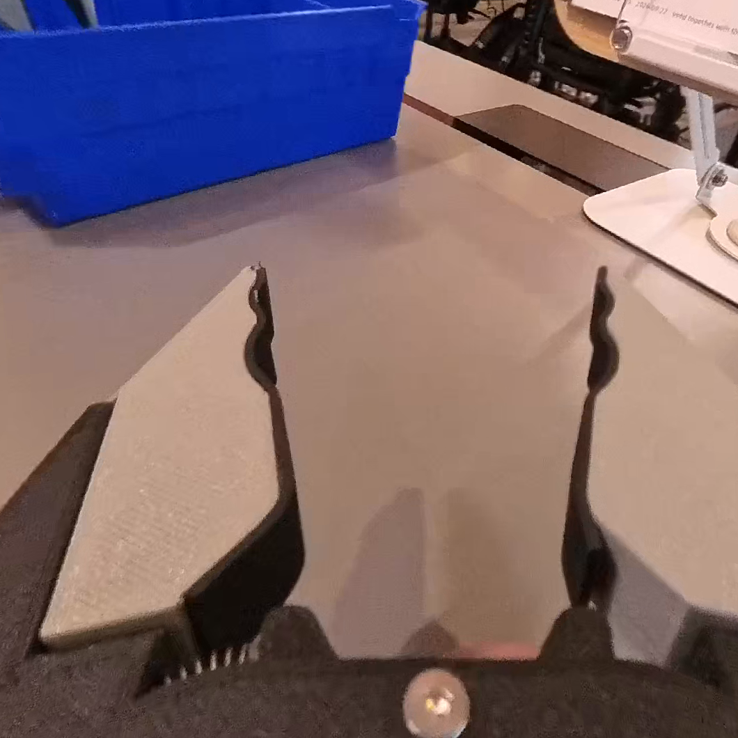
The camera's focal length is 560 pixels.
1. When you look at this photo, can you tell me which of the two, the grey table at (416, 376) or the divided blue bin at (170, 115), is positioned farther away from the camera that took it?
the divided blue bin
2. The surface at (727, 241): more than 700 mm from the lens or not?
no
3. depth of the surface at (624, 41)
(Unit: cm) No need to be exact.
27 cm
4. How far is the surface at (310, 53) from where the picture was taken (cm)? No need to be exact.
35 cm
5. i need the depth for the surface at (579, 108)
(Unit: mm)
546 mm
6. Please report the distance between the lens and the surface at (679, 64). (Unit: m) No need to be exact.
0.25 m
